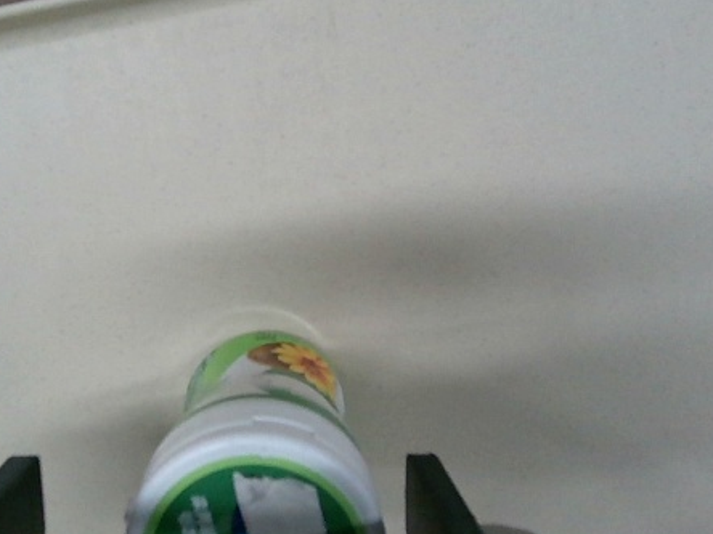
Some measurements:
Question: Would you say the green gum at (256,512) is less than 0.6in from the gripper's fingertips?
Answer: No.

